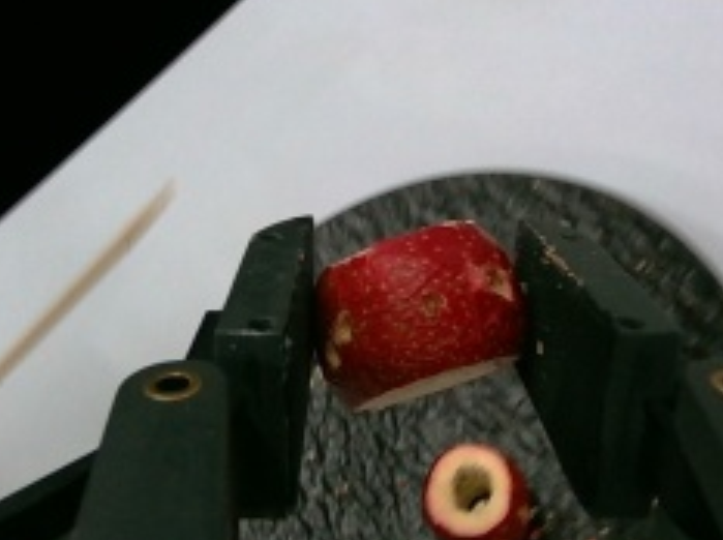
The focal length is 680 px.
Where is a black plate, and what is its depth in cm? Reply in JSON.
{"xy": [358, 538], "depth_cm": 21.2}
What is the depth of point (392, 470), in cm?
22.3
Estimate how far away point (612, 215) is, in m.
0.234
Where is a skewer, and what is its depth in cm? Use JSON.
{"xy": [153, 209], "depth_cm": 42.0}
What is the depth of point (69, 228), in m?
0.453
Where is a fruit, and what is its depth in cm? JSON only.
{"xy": [420, 299], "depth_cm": 8.5}
